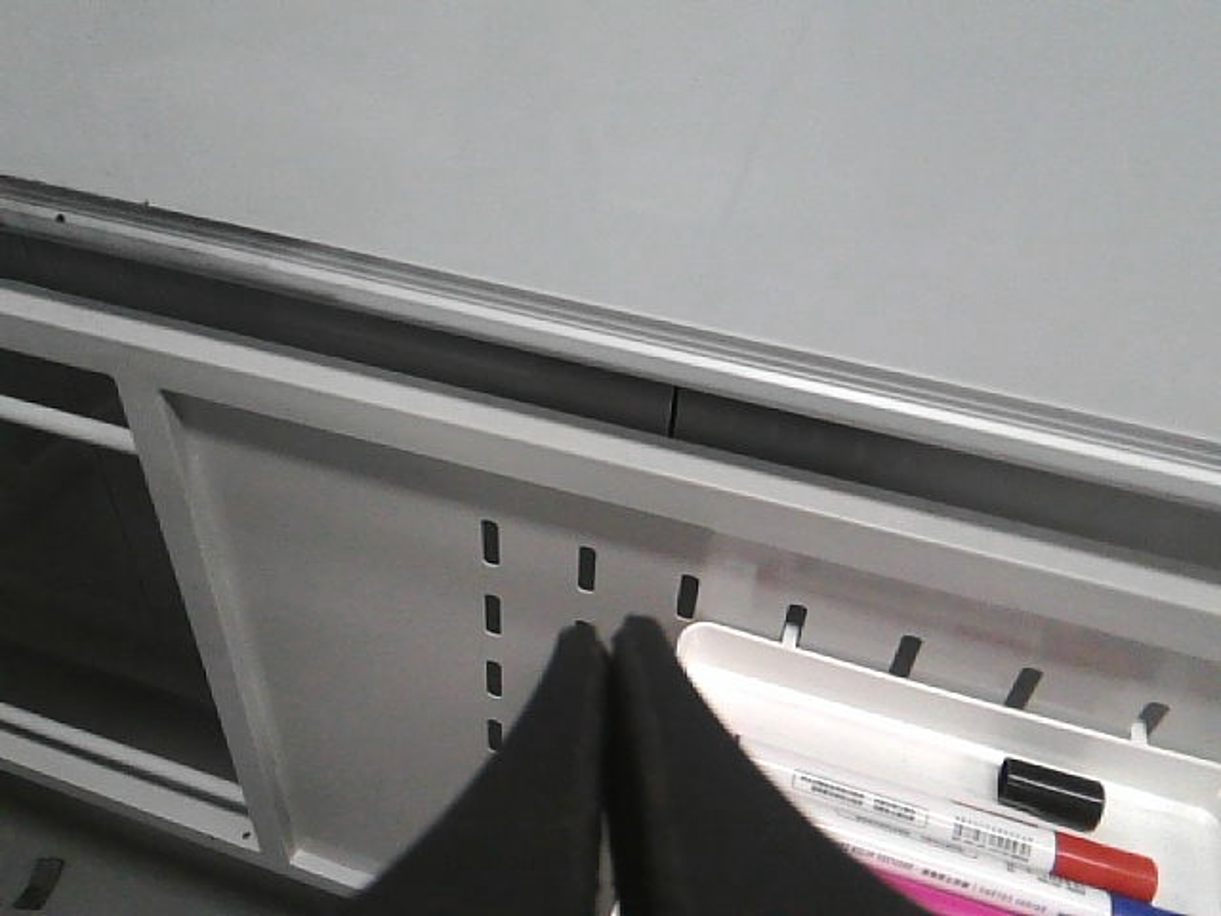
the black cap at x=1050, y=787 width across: 0.7 inches
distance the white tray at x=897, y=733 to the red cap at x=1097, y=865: 2.8 inches
